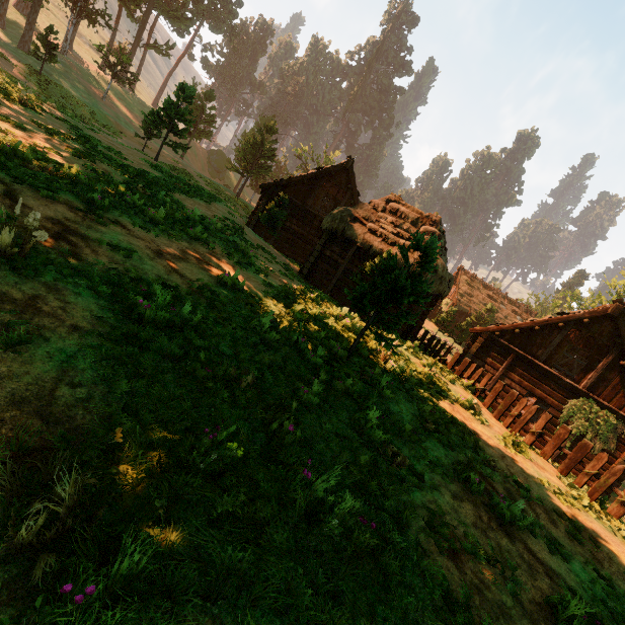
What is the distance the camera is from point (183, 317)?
524 centimetres

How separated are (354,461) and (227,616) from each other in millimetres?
2659

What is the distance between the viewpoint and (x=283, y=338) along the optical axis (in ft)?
23.5

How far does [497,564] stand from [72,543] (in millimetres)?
4880

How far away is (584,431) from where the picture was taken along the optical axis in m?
15.1

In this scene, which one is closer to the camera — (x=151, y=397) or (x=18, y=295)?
(x=151, y=397)

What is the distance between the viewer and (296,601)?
248cm

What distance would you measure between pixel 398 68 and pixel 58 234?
9392cm

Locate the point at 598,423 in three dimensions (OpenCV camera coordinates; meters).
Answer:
(13.32, 5.20, 14.88)

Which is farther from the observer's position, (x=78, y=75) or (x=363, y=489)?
(x=78, y=75)

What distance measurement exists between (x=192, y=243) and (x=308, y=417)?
7.25 metres

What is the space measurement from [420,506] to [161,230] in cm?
908

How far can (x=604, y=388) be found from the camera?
1521cm

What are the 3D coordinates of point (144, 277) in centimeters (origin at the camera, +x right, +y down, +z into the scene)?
(-315, -66, 613)

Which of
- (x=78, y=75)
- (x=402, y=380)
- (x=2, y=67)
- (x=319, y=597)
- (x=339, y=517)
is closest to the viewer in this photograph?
(x=319, y=597)

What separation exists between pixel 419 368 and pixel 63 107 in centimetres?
2953

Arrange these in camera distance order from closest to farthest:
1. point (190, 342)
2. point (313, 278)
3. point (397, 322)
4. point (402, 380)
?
1. point (190, 342)
2. point (397, 322)
3. point (402, 380)
4. point (313, 278)

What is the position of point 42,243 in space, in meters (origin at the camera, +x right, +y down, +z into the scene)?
(-4.21, -1.07, 5.12)

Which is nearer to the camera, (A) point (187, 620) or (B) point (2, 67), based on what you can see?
(A) point (187, 620)

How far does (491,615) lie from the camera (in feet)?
11.2

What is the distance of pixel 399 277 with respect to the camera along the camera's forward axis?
7.30m

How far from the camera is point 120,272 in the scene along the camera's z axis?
224 inches

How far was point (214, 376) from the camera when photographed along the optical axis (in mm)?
4595
